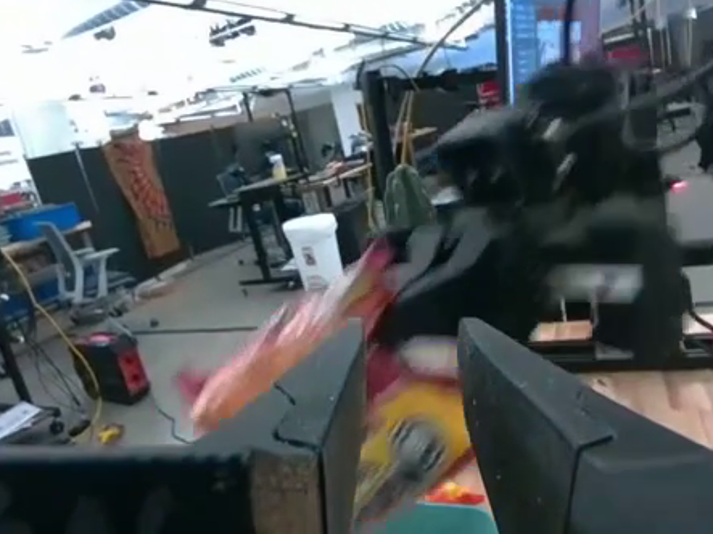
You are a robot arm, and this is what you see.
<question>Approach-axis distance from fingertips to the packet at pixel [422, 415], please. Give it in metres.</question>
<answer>0.090 m</answer>
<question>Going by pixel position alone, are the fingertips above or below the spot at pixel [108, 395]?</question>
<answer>Above</answer>
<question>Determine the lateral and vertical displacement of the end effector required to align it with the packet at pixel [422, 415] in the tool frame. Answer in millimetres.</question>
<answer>Right 14 mm and down 89 mm</answer>
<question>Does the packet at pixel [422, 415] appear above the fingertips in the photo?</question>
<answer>No</answer>
